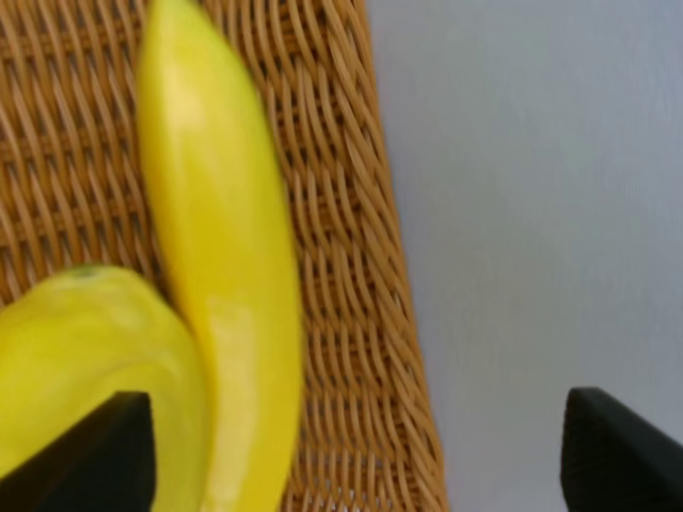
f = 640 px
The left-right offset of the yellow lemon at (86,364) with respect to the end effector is 6 cm left.
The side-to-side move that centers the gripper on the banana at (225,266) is 3 cm left.
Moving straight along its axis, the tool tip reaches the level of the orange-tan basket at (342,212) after 8 cm.
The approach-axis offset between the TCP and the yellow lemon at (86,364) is 2 cm.
